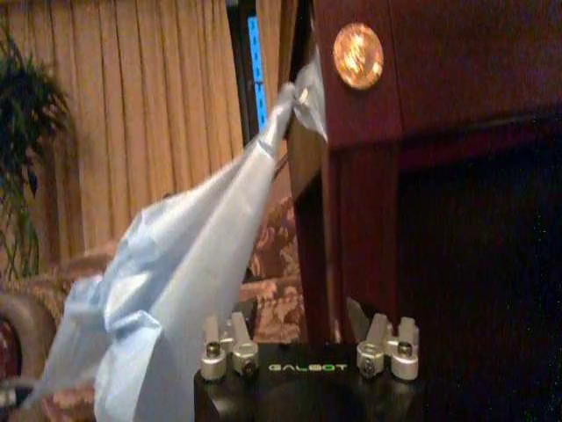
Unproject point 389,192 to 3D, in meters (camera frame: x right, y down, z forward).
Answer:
(0.100, -0.018, 0.272)

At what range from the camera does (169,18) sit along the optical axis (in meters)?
2.526

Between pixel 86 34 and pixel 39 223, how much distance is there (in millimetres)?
1283

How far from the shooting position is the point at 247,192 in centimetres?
27.9

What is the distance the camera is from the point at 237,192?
0.911 ft

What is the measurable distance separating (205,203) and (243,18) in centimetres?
282.4

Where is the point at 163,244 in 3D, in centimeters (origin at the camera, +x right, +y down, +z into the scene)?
(-11.2, 1.9, 26.5)

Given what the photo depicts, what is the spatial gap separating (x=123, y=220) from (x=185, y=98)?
953mm

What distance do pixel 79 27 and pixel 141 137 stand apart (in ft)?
3.035

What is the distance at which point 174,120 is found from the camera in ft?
8.121

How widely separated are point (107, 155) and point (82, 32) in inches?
33.65

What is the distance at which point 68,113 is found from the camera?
2421 millimetres

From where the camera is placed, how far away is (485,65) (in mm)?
262

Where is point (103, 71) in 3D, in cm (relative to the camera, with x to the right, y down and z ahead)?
(-158.8, -95.7, 247.2)

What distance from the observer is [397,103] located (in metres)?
0.256

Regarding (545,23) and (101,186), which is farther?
(101,186)

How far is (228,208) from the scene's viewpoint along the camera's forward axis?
0.277 meters

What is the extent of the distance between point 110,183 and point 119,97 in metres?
0.572

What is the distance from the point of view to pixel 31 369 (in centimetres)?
94.7

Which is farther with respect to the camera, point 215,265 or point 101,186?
point 101,186
